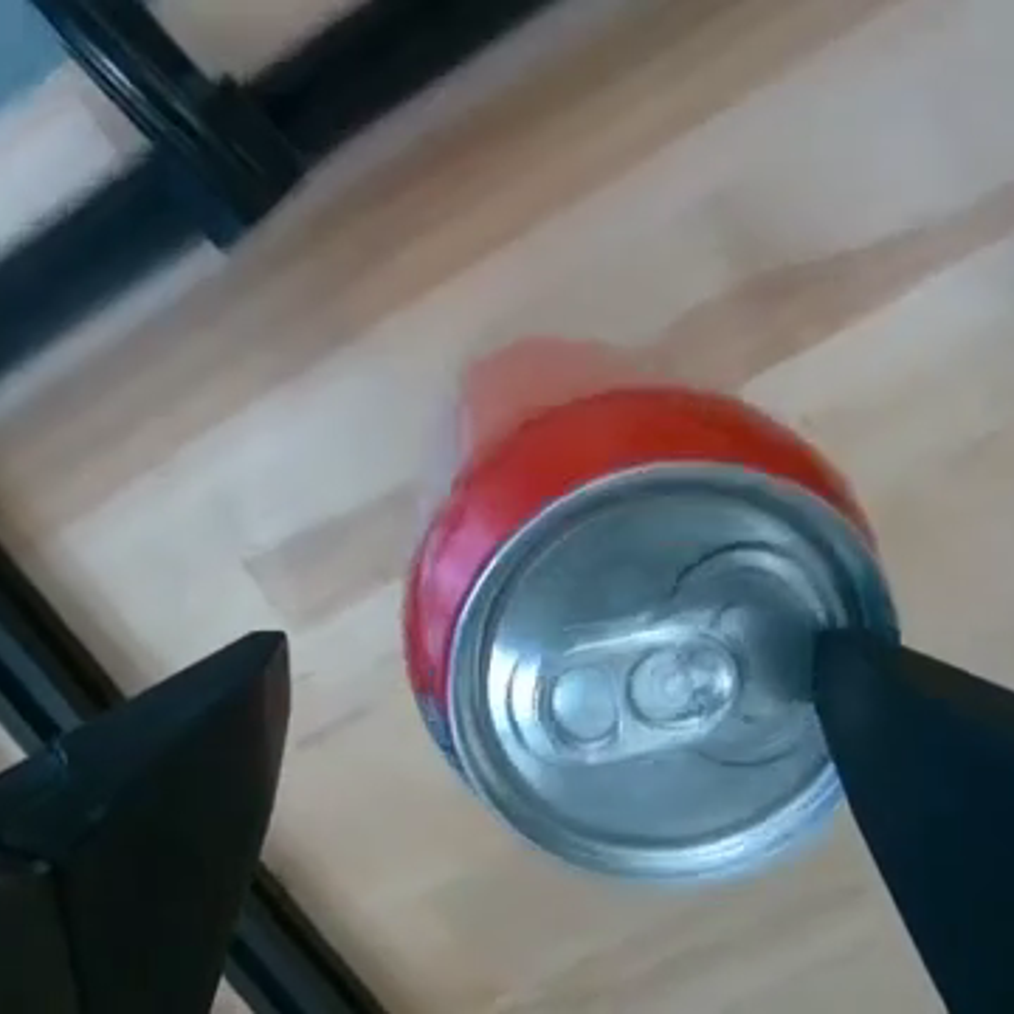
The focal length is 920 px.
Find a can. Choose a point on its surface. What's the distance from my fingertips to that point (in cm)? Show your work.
Where the fingertips would meet: at (564, 674), depth ≈ 11.0 cm
Can: at (646, 559), depth ≈ 10.2 cm
Forward = object depth − fingertip depth = 10.2 − 11.0 = -0.8 cm
Right of the fingertips ≈ 0.9 cm
Down from the fingertips ≈ -1.4 cm
Distance = √(forward² + right² + down²) = √((-0.8)² + 0.9² + (-1.4)²) = 1.8 cm
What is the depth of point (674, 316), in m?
0.211
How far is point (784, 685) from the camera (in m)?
0.106
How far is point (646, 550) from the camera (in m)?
0.102
